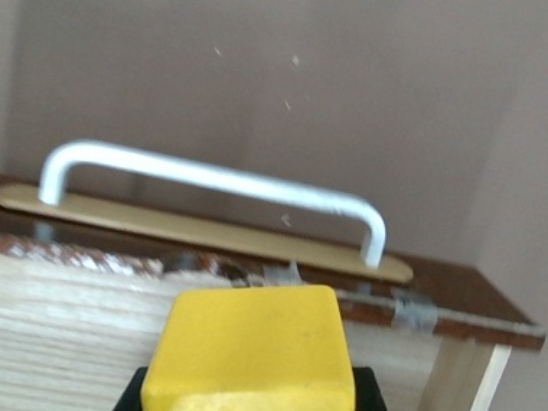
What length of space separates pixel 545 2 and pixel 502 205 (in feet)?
0.51

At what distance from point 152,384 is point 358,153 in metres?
0.31

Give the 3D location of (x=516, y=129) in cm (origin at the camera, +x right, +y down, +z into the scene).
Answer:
(18.6, -5.9, 41.8)

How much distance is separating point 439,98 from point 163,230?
0.805ft

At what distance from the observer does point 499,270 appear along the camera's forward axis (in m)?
0.46

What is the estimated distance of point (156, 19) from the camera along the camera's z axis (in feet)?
1.22

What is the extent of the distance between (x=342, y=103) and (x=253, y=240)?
0.17 meters

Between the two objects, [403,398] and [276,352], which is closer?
[276,352]

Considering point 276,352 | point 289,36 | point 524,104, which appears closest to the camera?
point 276,352

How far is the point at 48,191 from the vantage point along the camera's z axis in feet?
0.82

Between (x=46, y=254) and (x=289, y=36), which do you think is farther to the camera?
(x=289, y=36)

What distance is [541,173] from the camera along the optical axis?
43.3 cm

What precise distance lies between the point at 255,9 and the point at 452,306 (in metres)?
0.23

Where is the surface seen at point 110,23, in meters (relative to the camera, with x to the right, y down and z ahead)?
(-0.109, -0.121, 0.371)

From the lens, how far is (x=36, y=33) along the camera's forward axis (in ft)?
1.21

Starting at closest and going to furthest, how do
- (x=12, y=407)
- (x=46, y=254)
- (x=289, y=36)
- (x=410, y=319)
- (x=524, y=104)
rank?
(x=46, y=254)
(x=410, y=319)
(x=12, y=407)
(x=289, y=36)
(x=524, y=104)

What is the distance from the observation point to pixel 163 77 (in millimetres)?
386

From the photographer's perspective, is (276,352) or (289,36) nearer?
(276,352)

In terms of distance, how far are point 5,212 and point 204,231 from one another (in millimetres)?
87

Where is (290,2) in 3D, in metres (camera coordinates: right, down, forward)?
(0.011, -0.138, 0.374)

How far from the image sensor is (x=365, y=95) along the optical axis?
15.79 inches

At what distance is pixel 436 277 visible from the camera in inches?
11.69

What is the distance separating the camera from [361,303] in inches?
9.75
